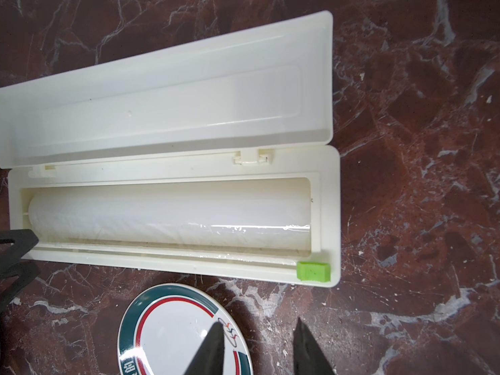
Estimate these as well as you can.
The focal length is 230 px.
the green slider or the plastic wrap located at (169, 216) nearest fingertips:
green slider
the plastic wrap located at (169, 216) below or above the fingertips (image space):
above
